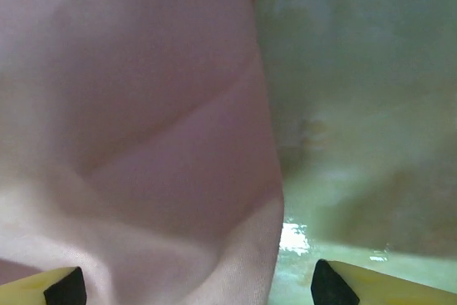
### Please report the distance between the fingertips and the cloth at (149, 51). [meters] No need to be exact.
0.07

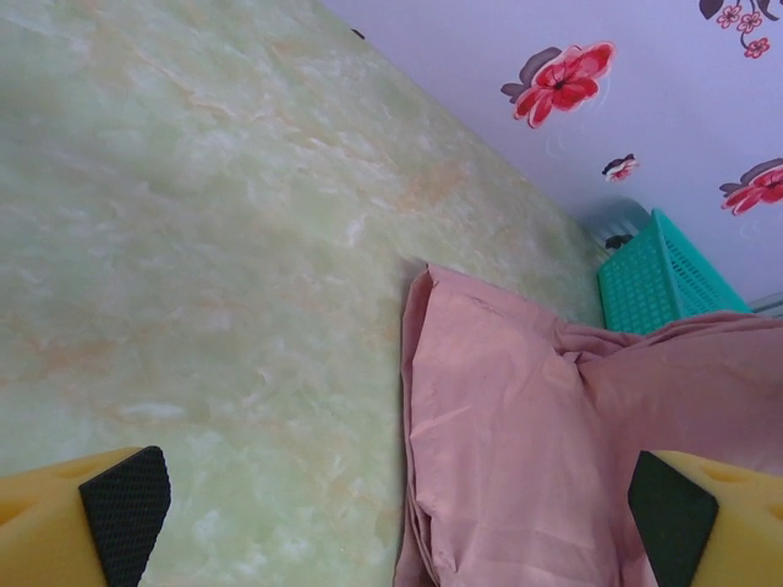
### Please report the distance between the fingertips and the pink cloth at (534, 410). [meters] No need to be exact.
0.36

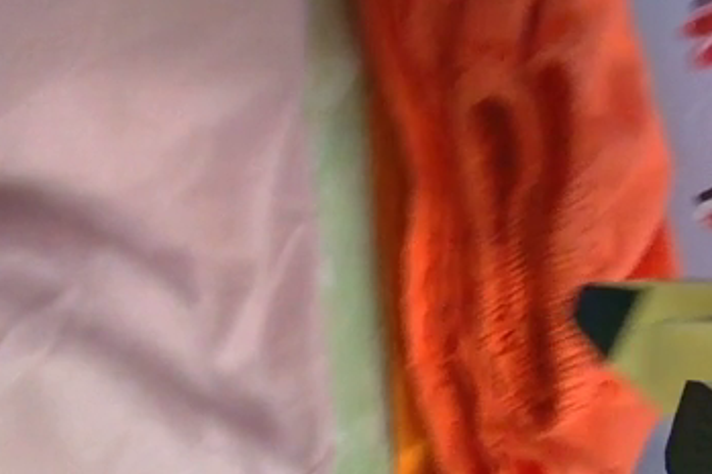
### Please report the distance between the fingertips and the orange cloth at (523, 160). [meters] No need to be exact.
0.24

